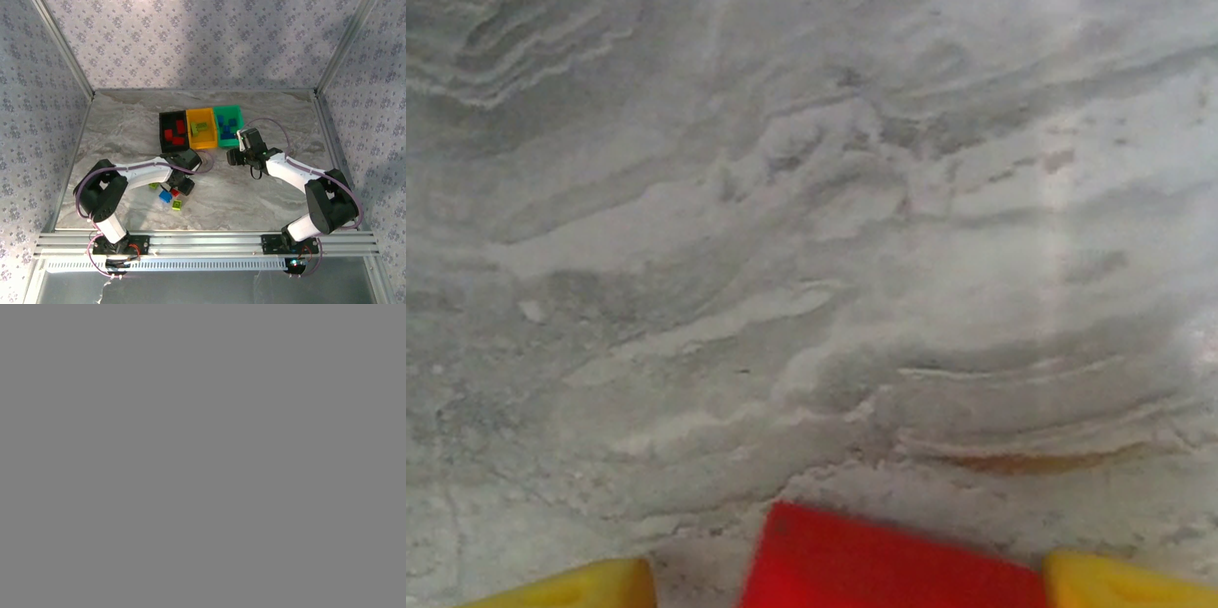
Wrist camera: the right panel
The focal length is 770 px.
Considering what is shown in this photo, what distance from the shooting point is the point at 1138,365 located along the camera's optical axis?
0.083 meters

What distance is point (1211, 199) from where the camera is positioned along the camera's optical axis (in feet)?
0.254

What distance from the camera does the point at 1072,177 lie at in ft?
0.257

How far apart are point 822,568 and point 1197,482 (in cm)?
4.4

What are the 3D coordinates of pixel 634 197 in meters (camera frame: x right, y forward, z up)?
(-0.019, 0.084, 0.012)

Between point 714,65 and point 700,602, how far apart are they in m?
0.066

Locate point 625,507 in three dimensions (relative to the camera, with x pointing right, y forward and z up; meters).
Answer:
(-0.023, 0.096, -0.025)

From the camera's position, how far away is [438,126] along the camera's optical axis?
8.5 centimetres

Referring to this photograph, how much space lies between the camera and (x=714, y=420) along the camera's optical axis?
9.1 centimetres

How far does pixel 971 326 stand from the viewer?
8.4 cm

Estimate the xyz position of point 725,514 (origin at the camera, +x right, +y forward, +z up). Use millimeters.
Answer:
(-11, 94, -26)

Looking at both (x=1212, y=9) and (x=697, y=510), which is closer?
(x=1212, y=9)

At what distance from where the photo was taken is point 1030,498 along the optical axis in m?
0.089

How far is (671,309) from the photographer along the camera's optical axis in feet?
0.287

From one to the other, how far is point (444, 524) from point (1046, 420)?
0.077 meters

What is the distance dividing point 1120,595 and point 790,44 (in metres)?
0.065

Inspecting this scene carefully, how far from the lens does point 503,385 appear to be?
0.093 meters

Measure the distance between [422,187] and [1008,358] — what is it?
6.8cm

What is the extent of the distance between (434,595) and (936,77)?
0.092 m
